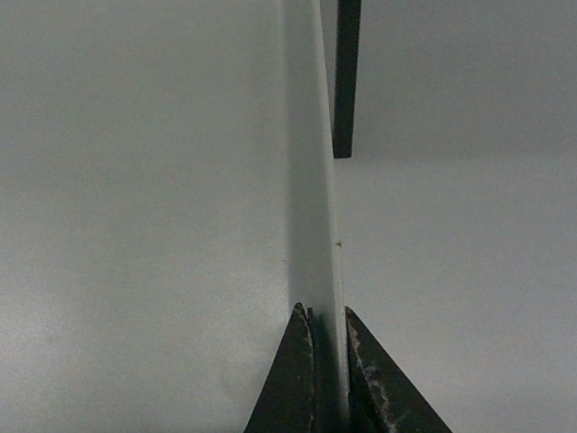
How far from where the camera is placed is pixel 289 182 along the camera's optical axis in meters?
0.120

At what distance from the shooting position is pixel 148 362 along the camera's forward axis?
0.333 ft

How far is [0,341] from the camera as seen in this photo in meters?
0.102

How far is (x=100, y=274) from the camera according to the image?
109mm

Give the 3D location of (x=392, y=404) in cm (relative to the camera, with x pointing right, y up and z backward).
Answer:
(1.5, -2.7, -7.3)

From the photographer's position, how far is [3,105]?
127 millimetres

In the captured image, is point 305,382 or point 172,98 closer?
point 305,382

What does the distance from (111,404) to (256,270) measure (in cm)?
3.9

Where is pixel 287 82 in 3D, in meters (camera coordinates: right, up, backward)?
(0.000, 0.035, -0.132)

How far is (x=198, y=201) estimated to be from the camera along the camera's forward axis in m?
0.118

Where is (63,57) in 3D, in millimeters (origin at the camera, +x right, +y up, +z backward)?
(-62, 44, -135)

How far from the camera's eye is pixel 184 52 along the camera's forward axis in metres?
0.137

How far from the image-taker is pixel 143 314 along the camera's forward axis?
0.106 metres

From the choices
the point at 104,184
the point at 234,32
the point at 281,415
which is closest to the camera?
the point at 281,415

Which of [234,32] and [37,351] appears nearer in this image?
[37,351]

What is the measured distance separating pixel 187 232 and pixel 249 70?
5.0 centimetres

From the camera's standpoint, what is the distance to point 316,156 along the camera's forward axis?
0.108 meters

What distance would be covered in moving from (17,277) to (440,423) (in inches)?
3.52

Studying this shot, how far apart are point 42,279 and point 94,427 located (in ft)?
0.110

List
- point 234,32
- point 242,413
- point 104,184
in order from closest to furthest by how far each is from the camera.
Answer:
point 242,413
point 104,184
point 234,32

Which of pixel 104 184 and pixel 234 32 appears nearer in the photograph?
pixel 104 184

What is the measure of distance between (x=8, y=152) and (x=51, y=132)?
0.037ft

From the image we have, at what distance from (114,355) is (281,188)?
52 mm
